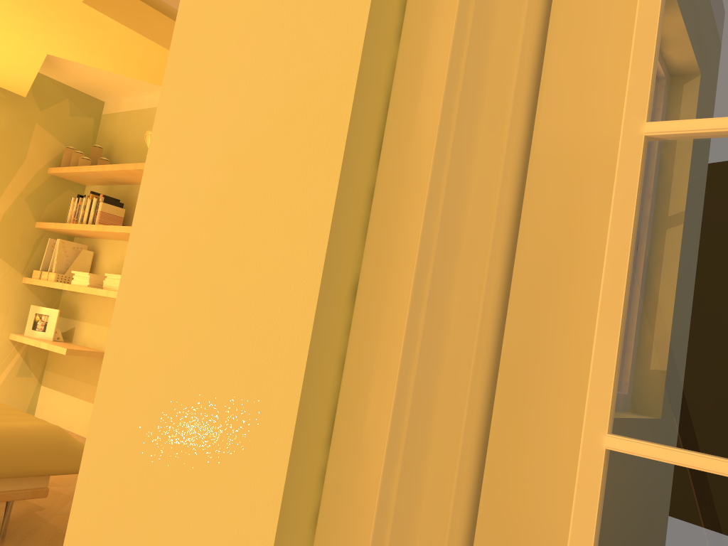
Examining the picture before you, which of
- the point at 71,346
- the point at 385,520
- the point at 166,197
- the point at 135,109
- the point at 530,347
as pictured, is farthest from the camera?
the point at 135,109

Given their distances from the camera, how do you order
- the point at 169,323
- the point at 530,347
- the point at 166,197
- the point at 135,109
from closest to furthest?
the point at 530,347 < the point at 169,323 < the point at 166,197 < the point at 135,109

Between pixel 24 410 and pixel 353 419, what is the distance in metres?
4.63

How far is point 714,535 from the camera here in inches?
22.6

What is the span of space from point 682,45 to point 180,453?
70cm

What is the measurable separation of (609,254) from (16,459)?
218 cm

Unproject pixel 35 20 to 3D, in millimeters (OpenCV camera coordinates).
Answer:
(-1552, -1192, 2981)

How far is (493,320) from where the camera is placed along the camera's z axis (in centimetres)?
71

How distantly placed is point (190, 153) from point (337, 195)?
0.84 ft

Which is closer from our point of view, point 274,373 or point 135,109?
point 274,373

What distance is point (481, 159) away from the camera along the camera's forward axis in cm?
72

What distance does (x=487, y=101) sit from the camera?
73cm

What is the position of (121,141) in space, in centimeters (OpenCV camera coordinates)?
(-177, -96, 460)

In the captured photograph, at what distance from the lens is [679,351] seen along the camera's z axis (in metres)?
0.62

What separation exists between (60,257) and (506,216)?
4256mm

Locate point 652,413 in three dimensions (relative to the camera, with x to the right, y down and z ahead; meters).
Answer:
(0.29, 0.14, 0.62)

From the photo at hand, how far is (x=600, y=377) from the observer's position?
2.11ft

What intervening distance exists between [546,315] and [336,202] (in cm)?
26

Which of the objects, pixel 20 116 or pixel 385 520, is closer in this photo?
pixel 385 520

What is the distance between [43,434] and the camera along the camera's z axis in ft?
7.42

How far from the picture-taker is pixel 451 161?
676 mm

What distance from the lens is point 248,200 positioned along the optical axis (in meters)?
0.72
